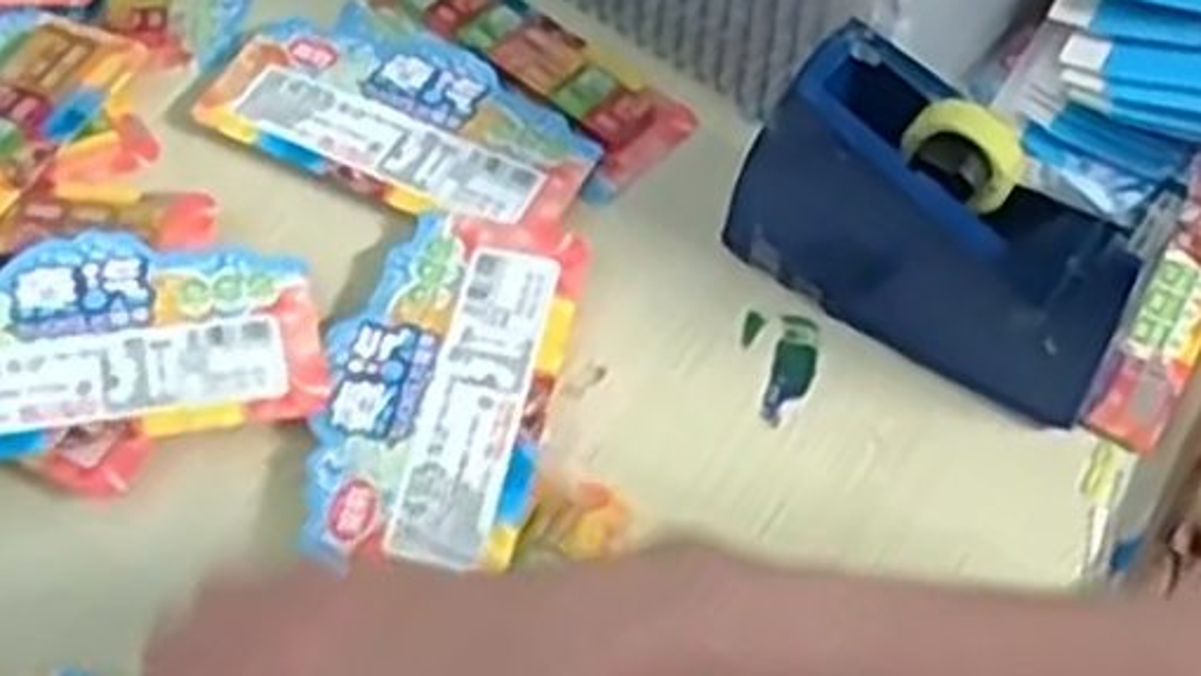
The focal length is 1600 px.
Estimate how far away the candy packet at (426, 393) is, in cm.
53.0
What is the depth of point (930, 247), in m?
0.509
